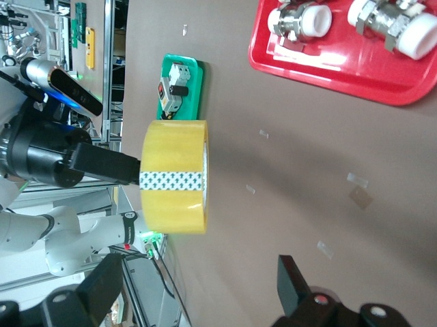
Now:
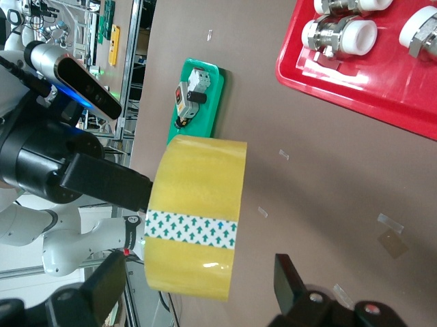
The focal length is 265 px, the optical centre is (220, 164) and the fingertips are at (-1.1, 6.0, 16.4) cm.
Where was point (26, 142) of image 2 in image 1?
[32, 140]
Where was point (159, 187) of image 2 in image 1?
[145, 156]
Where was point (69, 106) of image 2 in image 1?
[58, 108]
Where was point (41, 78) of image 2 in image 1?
[35, 87]
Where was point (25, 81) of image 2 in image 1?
[25, 91]
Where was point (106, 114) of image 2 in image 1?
[90, 112]
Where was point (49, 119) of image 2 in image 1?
[45, 121]
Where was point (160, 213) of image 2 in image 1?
[149, 173]
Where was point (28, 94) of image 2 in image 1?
[26, 101]
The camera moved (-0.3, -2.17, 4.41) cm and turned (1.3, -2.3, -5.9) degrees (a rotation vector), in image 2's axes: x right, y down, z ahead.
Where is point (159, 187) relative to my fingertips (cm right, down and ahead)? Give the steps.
Same point in image 1: (145, 156)
Lens distortion: small
Without the rotation = (145, 156) rotated by (-1.3, 2.3, 5.9) degrees = (157, 155)
Shift in y = 155 − 187 = -32 px
Pixels from centre = 155 − 164 = -9 px
Depth = (focal length × move down − pixels from centre × move ahead) / shift = (265 × (-2.17) − (-9) × 4.41) / (-32) = (-575.05 − (-39.69)) / (-32) = -535.36 / (-32) = 16.7 cm
Right of the camera = (x − centre x) × depth / focal length = (159 − 220) × 16.7 / 265 = -3.8 cm
Down from the camera = (y − centre y) × depth / focal length = (187 − 164) × 16.7 / 265 = 1.4 cm
Offset = (right, down, depth) − fingertips = (-3.8, 1.4, 16.7) − (-1.1, 6.0, 16.4) = (-2.7, -4.6, 0.3) cm
Between the fingers? no
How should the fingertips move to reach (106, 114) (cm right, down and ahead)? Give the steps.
Same point in image 1: (90, 112)
Lens distortion: small
Without the rotation = (90, 112) rotated by (-1.3, 2.3, 5.9) degrees = (109, 107)
Shift in y = 107 − 114 = -7 px, too small to triangulate
Estimated depth ≈ 28.1 cm
Right of the camera = (x − centre x) × depth / focal length = (106 − 220) × 28.1 / 265 = -12.1 cm
Down from the camera = (y − centre y) × depth / focal length = (114 − 164) × 28.1 / 265 = -5.3 cm
Offset = (right, down, depth) − fingertips = (-12.1, -5.3, 28.1) − (-1.1, 6.0, 16.4) = (-11.0, -11.3, 11.7) cm
Between the fingers? no
